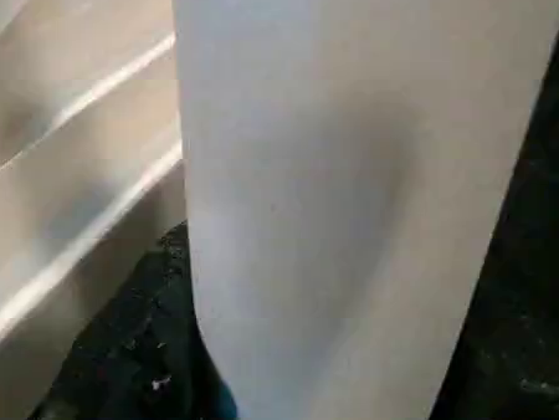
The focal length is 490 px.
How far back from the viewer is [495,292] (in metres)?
0.072

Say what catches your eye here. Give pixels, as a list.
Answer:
- white plastic tabletop (11, 211)

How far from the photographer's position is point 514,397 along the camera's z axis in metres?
0.061

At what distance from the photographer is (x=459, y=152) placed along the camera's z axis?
0.170 feet

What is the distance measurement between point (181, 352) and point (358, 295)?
0.025 m

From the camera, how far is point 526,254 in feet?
0.639

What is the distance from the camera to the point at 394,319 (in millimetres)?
61

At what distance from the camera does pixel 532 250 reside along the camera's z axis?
19.6 cm

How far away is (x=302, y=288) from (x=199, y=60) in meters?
0.029

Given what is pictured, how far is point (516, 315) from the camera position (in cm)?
6.8

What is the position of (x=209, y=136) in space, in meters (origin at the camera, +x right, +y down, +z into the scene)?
(-0.008, -0.009, 0.058)

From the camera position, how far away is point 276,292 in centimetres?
6.1

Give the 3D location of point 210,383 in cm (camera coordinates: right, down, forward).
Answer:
(-1.0, 2.6, 7.3)

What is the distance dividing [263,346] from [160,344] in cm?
1.3
